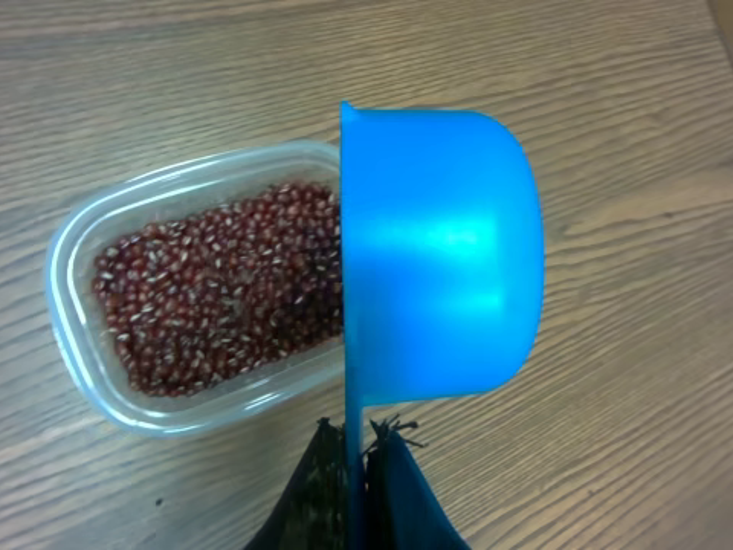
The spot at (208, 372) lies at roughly 251 millimeters from the camera.
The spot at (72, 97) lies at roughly 283 millimeters from the camera.
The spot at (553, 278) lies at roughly 372 millimeters from the camera.
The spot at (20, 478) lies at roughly 255 millimeters from the camera.
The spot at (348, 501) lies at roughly 66 millimeters from the camera.
